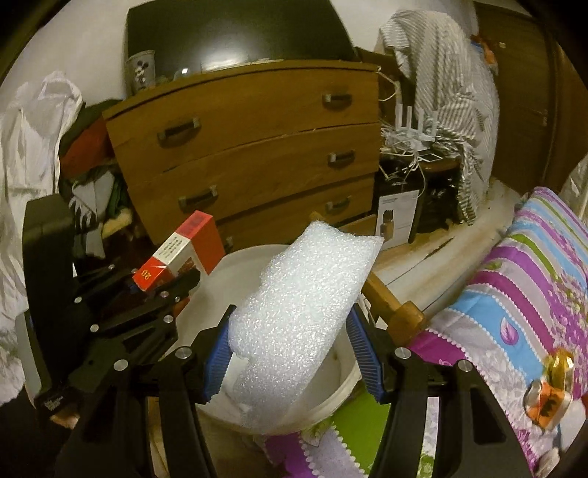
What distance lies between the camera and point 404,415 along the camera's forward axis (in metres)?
0.044

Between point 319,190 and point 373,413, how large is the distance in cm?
64.8

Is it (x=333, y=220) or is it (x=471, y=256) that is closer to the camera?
(x=333, y=220)

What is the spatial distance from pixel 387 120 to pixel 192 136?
1011mm

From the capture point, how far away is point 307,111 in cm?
53.3

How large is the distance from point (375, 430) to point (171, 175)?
0.607m

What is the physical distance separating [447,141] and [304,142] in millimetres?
849

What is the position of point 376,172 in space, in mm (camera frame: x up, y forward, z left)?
(303, 805, -326)

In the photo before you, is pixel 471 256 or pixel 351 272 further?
pixel 471 256

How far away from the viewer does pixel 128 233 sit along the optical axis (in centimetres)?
53.9

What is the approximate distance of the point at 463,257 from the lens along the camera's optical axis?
942 millimetres

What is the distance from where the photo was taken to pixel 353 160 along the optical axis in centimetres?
69.0

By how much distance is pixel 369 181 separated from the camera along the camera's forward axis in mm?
786

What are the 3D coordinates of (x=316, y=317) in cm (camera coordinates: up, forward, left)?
(-3.1, 10.2, -1.1)

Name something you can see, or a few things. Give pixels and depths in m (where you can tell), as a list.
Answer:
- small crumpled wrapper (551, 386)
- foam sheet (301, 313): 0.104 m
- patterned bedcover (515, 294)
- bucket (347, 390): 0.183 m

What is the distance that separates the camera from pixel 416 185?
0.840 m

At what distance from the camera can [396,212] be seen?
0.911 m

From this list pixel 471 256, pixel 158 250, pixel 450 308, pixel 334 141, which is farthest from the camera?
pixel 471 256
